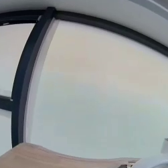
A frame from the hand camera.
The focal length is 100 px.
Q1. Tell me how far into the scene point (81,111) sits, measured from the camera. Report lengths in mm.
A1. about 859 mm

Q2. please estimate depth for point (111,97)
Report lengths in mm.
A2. about 852 mm

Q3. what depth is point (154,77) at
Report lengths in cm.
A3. about 84.5 cm

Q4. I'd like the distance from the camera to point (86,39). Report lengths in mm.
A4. about 986 mm

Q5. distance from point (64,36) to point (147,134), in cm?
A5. about 121.7 cm

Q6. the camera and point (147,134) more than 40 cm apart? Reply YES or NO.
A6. YES

